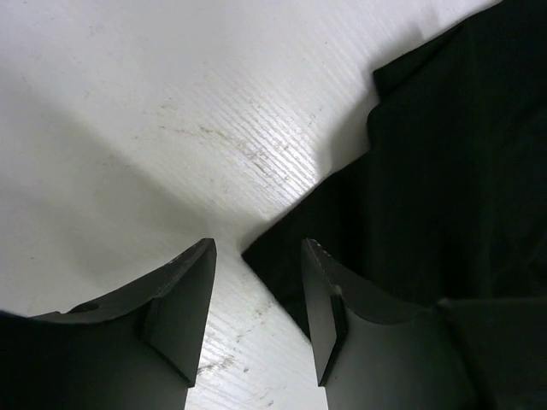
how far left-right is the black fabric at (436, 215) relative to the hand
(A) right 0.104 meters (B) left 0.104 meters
(A) right 0.104 meters
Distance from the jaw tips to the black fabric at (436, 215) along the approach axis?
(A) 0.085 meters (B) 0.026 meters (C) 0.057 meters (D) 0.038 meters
(D) 0.038 meters
